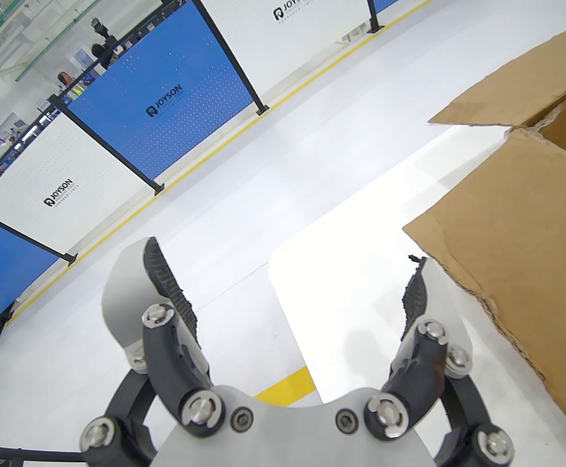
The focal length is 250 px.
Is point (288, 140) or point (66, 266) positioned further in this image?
point (66, 266)

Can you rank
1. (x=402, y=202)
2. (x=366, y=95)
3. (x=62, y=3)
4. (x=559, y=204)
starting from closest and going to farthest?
(x=559, y=204) → (x=402, y=202) → (x=366, y=95) → (x=62, y=3)

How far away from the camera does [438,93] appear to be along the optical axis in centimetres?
154.1

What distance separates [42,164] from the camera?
2310 mm

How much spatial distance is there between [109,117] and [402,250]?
110.75 inches

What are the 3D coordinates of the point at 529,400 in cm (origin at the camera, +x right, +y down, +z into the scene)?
(22.4, 15.0, 19.2)

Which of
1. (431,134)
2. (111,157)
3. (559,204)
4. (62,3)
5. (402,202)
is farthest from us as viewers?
(62,3)

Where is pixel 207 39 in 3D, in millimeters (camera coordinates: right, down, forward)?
(-647, -1668, 2168)

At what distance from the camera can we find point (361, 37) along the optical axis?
257.9 centimetres

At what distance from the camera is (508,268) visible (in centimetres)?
16.2

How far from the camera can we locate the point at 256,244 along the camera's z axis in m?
1.562

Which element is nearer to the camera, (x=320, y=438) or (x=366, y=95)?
(x=320, y=438)

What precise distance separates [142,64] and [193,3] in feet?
2.103

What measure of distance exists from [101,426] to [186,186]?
8.563ft

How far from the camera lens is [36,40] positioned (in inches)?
197.40

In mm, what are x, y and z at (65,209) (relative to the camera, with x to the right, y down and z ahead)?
(-2299, -261, 2599)

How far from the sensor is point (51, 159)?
230.7 centimetres

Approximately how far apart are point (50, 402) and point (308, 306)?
244.9 cm

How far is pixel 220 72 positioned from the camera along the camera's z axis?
7.699 ft

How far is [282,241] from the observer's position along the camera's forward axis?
1.480 meters

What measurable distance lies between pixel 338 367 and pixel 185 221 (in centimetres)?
204.8

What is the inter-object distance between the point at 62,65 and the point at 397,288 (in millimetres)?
7705

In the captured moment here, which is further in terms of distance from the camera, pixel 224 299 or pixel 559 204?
pixel 224 299
